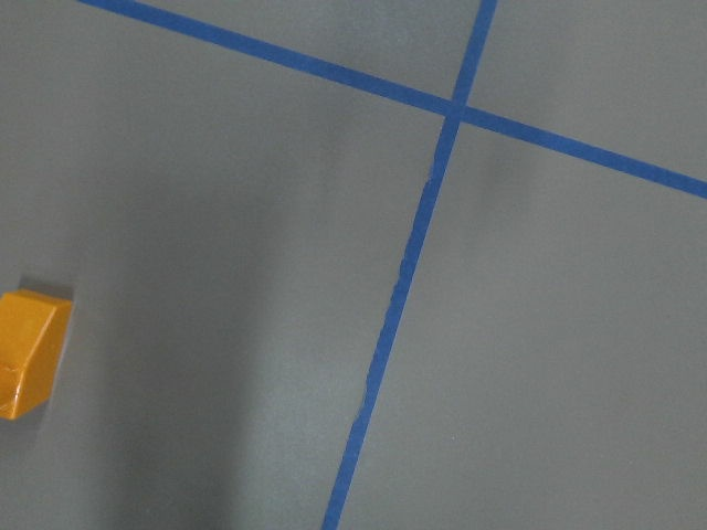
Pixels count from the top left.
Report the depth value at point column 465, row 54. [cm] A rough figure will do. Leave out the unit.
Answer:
31
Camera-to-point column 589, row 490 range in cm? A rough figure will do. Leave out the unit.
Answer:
34
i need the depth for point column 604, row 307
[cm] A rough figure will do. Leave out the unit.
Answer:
33
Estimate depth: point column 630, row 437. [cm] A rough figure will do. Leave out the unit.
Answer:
34
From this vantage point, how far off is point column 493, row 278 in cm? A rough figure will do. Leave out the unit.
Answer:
32
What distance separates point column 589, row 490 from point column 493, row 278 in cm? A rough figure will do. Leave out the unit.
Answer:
16
